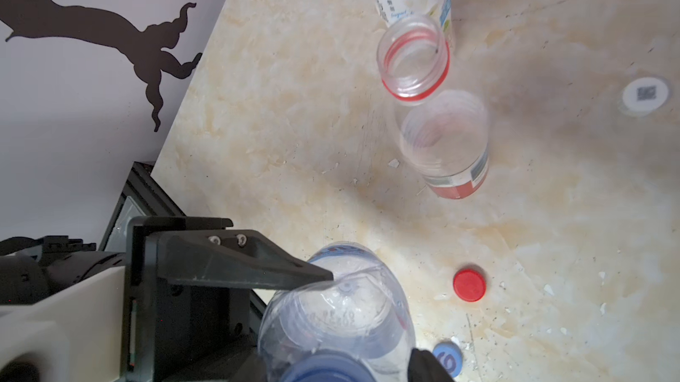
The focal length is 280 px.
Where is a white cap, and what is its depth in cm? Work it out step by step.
Position in the image: (646, 94)
Edges: (634, 80), (652, 111)
Size in the image = √((652 − 634)² + (111 − 80)²) = 36 px
Physical size ≈ 3.0 cm
Distance = focal length × physical size / size in the image = 280 × 3.0 / 36 = 23.3 cm
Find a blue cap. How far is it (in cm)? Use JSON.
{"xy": [447, 353], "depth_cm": 30.1}
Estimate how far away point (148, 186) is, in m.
0.580
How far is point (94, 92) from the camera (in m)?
0.504
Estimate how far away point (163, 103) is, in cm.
60.1
